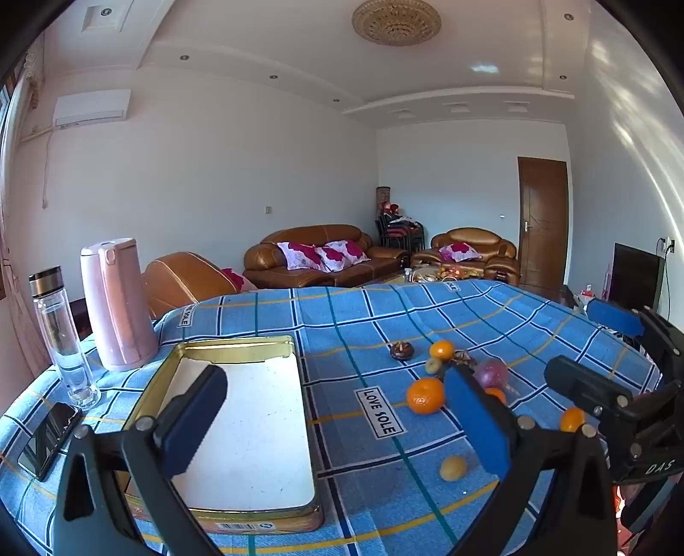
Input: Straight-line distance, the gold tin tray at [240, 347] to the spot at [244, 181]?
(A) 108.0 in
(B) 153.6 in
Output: (A) 108.0 in
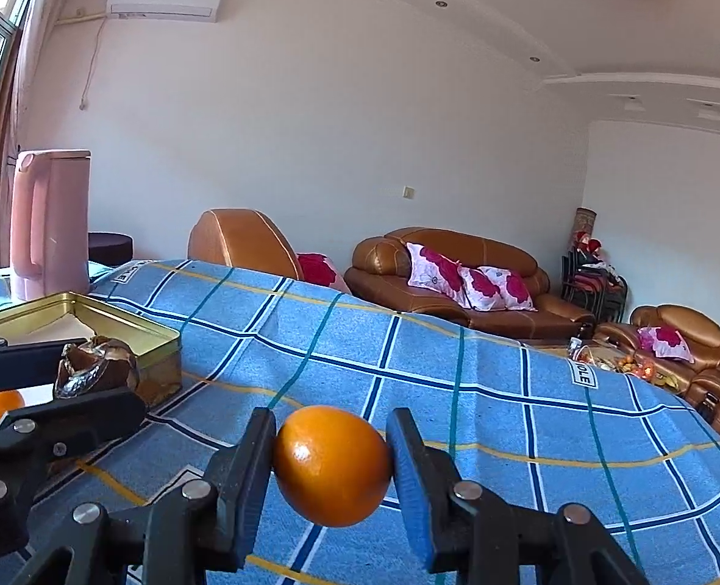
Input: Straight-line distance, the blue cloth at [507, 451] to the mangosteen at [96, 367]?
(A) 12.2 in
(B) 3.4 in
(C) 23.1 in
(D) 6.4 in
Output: (A) 12.2 in
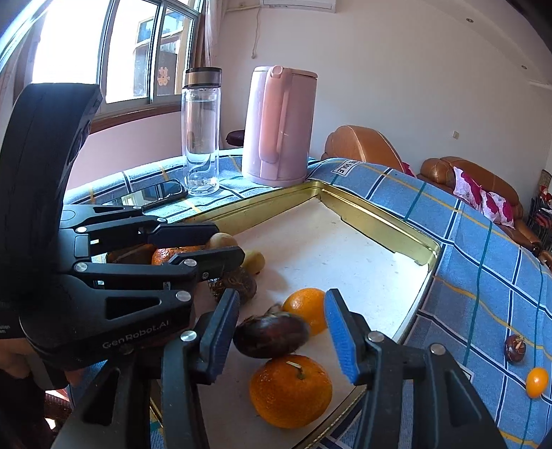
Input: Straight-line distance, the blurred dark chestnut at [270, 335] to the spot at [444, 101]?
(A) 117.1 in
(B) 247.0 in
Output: (A) 117.1 in
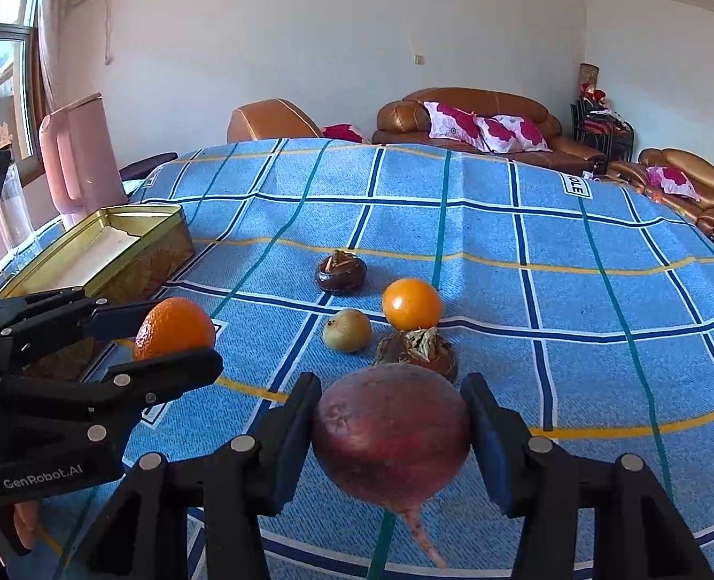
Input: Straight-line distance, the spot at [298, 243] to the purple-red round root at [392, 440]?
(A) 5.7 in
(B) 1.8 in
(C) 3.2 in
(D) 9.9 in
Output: (D) 9.9 in
